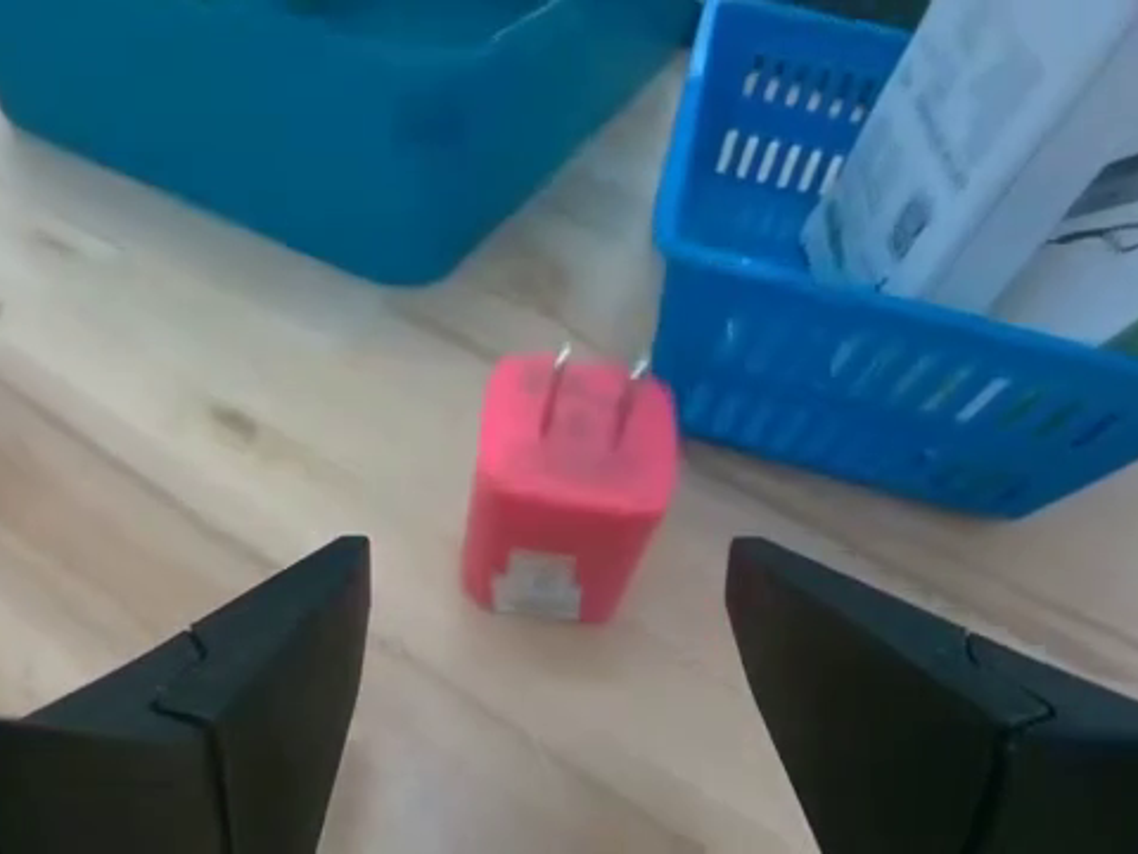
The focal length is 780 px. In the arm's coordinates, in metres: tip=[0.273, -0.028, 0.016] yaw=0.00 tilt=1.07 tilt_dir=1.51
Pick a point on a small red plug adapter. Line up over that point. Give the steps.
Small red plug adapter: pixel (574, 485)
Going straight down, the gripper lands at: (508, 689)
Offset right in the picture ≈ 0.006 m
Offset up in the picture ≈ 0.019 m
Picture right, in the arm's axes = (cos(yaw), sin(yaw)) = (cos(0.00), sin(0.00)) = (1.000, 0.000)
Picture up, in the arm's axes = (-sin(yaw), cos(yaw)) = (0.000, 1.000)
Move = offset right × picture right + offset up × picture up = 0.006 × (1.000, 0.000) + 0.019 × (0.000, 1.000) = (0.006, 0.019) m
Target = tip + move = (0.273, -0.028) + (0.006, 0.019) = (0.279, -0.009) m
Distance to move = √(0.006² + 0.019²) = 0.01992 m
Lined up before moving (within 0.02 m)? 0.01992 < 0.02, so yes
